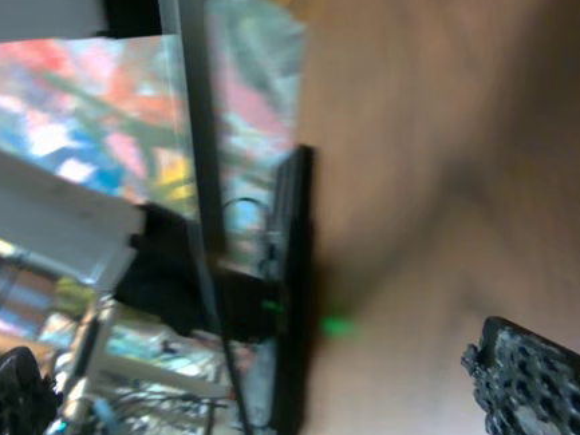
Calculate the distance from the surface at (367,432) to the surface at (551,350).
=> about 23.9 cm
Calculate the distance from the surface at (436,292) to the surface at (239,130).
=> about 81.1 cm
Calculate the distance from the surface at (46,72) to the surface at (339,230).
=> about 86.7 cm
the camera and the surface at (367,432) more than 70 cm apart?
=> no
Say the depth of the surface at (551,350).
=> about 7.9 cm
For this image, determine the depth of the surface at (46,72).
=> about 92.9 cm
